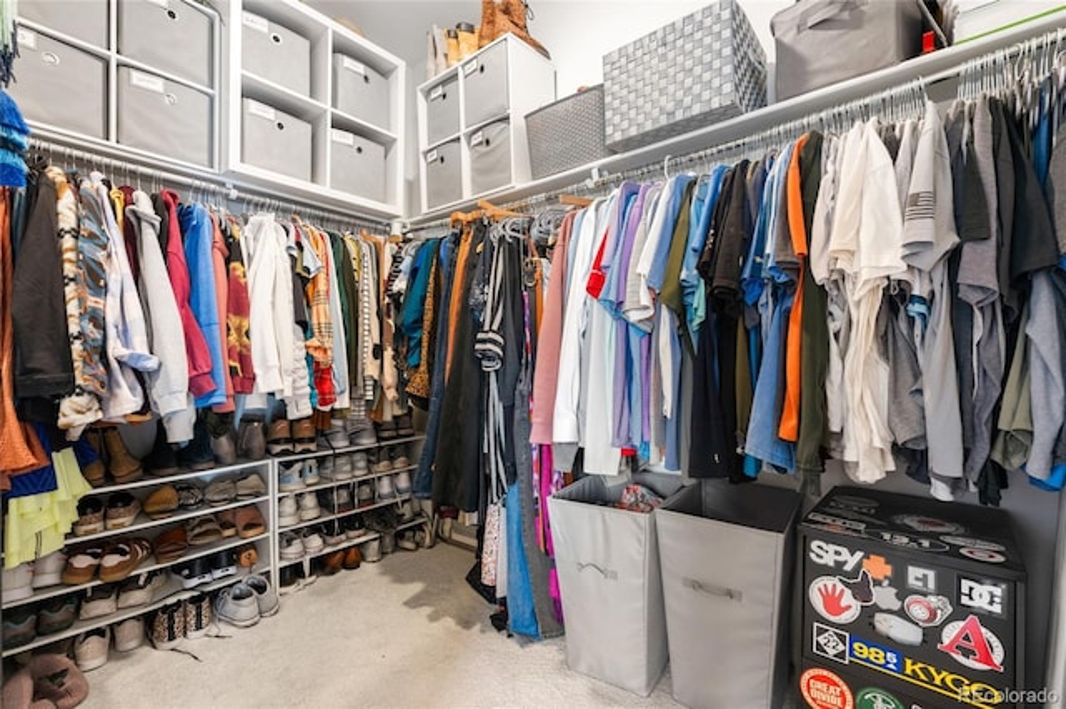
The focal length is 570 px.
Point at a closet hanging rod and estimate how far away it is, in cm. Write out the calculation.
Pixel: (204, 185)
Edges: (30, 145), (387, 228)
Size in pixels = √((387 − 30)² + (228 − 145)²) = 367 px
True size ≈ 141.5 cm
Depth = focal length × true size / size in pixels = 570 × 141.5 / 367 = 219.8 cm
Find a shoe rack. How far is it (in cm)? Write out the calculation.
Pixel: (353, 488)
Edges: (273, 541), (423, 440)
Size in pixels = √((423 − 273)² + (541 − 440)²) = 181 px
True size ≈ 85.5 cm
Depth = focal length × true size / size in pixels = 570 × 85.5 / 181 = 269.3 cm
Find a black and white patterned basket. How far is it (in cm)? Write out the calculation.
Pixel: (567, 133)
Edges: (532, 172), (602, 85)
Size in pixels = √((602 − 532)² + (172 − 85)²) = 112 px
True size ≈ 42.0 cm
Depth = focal length × true size / size in pixels = 570 × 42.0 / 112 = 213.8 cm
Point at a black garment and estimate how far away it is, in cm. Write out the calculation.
Pixel: (42, 310)
Edges: (39, 173), (42, 420)
Size in pixels = √((42 − 39)² + (420 − 173)²) = 247 px
True size ≈ 64.2 cm
Depth = focal length × true size / size in pixels = 570 × 64.2 / 247 = 148.2 cm
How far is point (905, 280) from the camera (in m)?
1.269
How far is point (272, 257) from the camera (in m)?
2.062
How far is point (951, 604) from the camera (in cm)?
134.1
